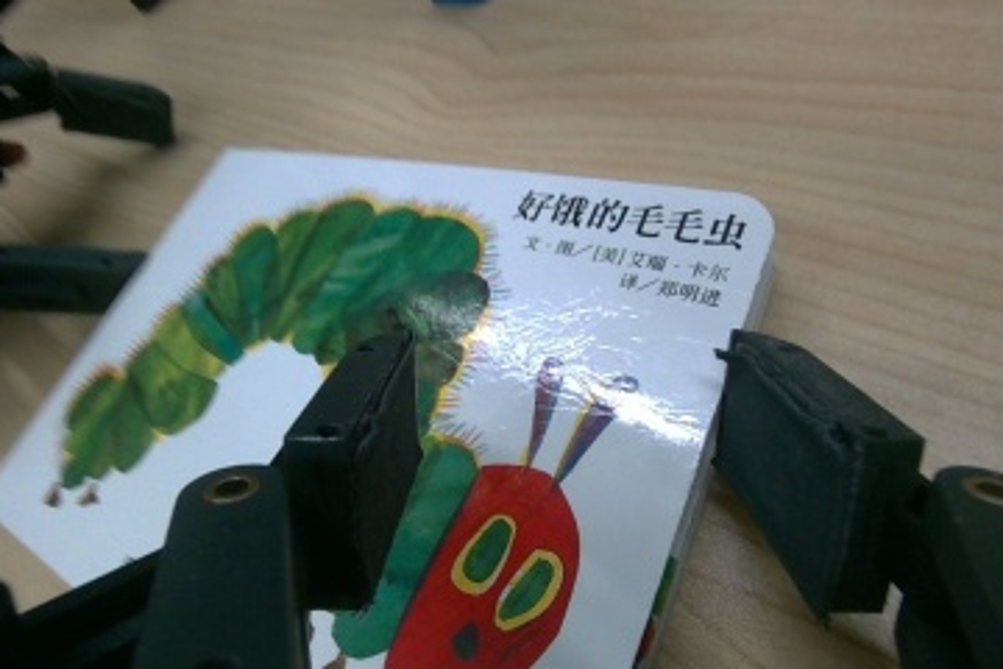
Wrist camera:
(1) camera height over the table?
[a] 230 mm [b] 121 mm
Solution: b
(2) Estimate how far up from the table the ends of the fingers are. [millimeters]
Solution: 23 mm
